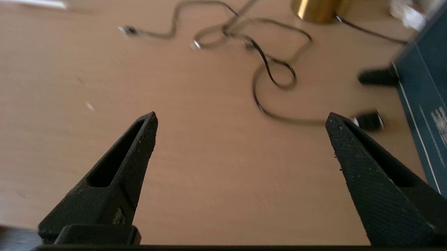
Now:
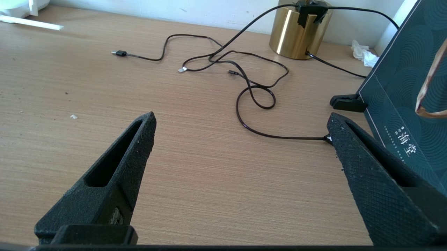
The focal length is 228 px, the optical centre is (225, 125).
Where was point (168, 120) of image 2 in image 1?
[180, 105]
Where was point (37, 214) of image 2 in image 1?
hidden
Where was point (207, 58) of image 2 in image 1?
[220, 28]
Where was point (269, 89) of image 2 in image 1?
[289, 64]
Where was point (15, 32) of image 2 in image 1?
[23, 12]
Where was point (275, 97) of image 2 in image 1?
[295, 73]
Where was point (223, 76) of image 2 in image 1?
[239, 49]
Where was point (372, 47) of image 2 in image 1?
[416, 1]
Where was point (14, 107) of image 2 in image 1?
[34, 98]
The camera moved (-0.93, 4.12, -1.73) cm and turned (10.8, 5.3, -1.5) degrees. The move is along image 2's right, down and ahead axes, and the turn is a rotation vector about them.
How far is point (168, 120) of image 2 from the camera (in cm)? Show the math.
Same point in image 1: (180, 105)
Lens distortion: small
Without the rotation = (180, 105) rotated by (-10.8, -5.3, 1.5) degrees = (158, 147)
Parallax in y = 147 - 120 = 27 px
Pixels from centre = 147 - 125 = 22 px
Depth = (focal length · move down - pixels from centre · move ahead) / parallax = (228 · 4.12 - 22 · (-1.73)) / 27 = (939.36 - (-38.06)) / 27 = 977.42 / 27 = 36.2 cm
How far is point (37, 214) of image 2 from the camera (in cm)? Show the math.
Same point in image 1: hidden, so can't triangulate
Depth by eye ≈ 25.0 cm
